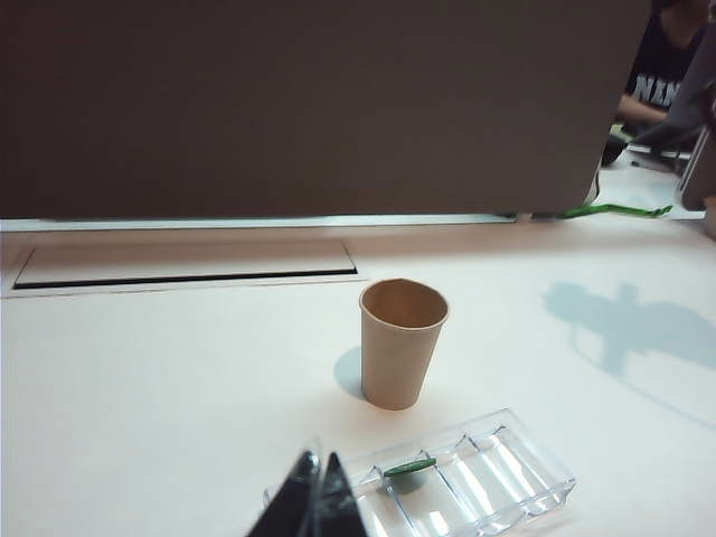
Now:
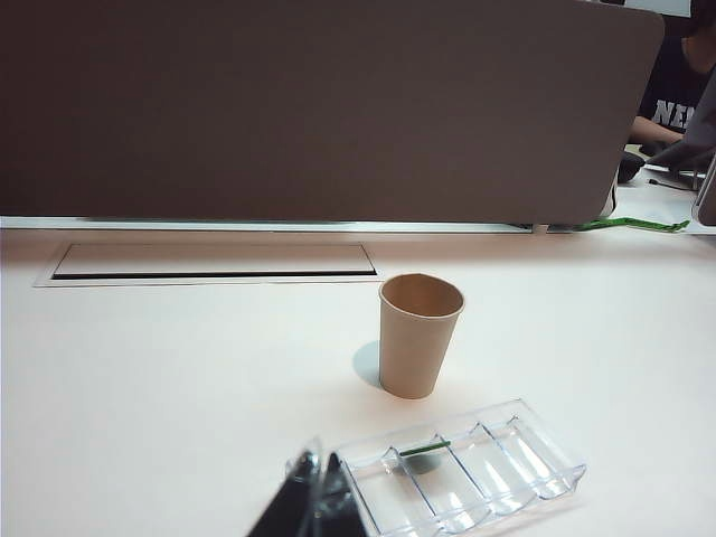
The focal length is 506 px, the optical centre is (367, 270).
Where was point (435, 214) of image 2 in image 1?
[417, 206]
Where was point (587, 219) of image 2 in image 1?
[571, 208]
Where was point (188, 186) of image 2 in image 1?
[157, 184]
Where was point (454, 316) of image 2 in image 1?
[438, 325]
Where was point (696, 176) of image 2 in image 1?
[678, 157]
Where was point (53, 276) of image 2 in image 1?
[14, 286]
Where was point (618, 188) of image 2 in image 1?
[601, 173]
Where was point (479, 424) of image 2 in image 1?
[465, 436]
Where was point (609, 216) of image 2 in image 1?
[592, 203]
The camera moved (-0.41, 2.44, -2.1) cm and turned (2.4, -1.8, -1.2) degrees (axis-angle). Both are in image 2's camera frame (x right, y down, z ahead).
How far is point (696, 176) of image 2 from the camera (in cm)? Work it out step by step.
Match in image 1: (678, 157)
Lens distortion: small
Corrected for the turn = (678, 157) rotated by (-2.4, 1.8, 1.2) degrees = (700, 184)
Shift in y = 184 - 176 = 8 px, too small to triangulate
Estimated depth: about 125.2 cm
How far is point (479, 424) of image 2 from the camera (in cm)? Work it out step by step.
Match in image 1: (465, 436)
Lens distortion: small
Corrected for the turn = (465, 436) rotated by (-2.4, 1.8, 1.2) degrees = (479, 463)
Shift in y = 463 - 424 = 39 px
Pixels from centre = 463 - 270 = 193 px
Depth = (focal length * move down - pixels from centre * move ahead) / shift = (506 * 2.44 - 193 * (-2.1)) / 39 = (1234.64 - (-405.3)) / 39 = 1639.94 / 39 = 42.0 cm
